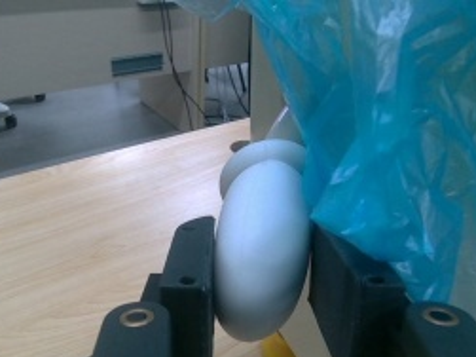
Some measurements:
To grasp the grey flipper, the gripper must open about 2 cm.
